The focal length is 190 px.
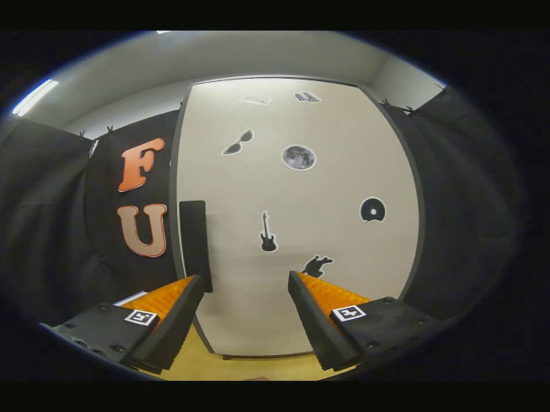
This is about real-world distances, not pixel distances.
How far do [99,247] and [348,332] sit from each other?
1.16 m

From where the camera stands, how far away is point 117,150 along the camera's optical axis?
0.77 m

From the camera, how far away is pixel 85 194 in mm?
665

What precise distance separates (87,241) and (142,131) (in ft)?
2.61

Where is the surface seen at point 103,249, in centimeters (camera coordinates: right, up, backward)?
(-90.5, -26.6, -66.4)

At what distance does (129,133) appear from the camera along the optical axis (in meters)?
0.79

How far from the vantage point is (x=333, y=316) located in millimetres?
78

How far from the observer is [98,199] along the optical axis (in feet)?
2.28

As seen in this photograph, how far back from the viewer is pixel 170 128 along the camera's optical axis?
0.81 m

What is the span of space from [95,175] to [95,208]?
242 mm

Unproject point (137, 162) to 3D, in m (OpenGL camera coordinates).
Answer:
(-0.704, 0.278, -0.763)

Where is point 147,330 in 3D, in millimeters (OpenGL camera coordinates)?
(-54, -65, -50)

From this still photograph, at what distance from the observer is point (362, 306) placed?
8.0cm

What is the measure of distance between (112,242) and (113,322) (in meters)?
1.01

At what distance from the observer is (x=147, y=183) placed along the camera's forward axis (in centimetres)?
75.8

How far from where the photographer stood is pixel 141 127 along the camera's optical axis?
2.621ft
